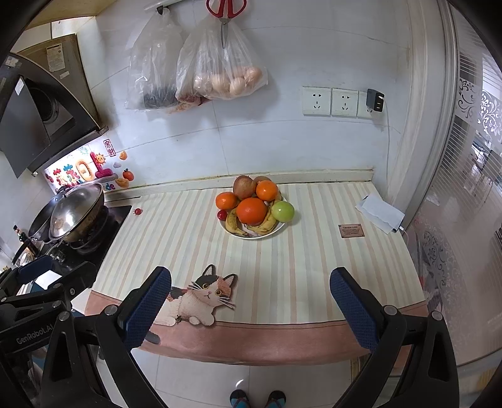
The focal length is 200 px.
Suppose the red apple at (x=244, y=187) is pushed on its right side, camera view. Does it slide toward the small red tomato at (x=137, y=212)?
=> yes
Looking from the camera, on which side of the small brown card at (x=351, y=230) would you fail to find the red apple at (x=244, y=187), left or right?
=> right
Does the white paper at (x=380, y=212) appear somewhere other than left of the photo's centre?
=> yes
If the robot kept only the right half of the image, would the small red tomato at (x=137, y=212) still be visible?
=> no
